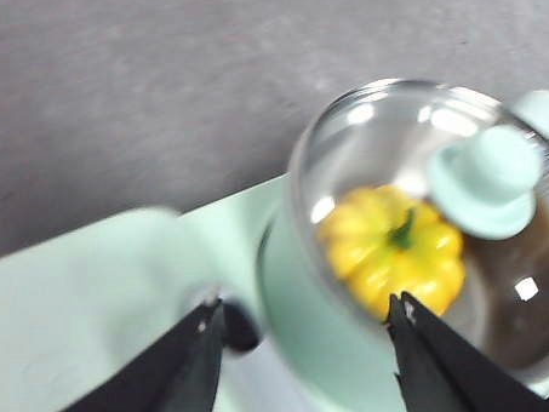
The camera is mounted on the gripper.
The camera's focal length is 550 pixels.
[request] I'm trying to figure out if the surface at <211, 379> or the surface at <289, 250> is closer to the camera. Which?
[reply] the surface at <211, 379>
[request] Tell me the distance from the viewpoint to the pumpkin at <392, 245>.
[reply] 26.6 cm
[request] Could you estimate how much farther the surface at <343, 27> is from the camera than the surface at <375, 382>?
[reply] 28.6 cm
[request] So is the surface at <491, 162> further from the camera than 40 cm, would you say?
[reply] no
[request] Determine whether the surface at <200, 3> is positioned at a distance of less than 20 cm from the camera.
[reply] no
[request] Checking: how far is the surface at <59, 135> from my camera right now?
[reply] 39.9 cm
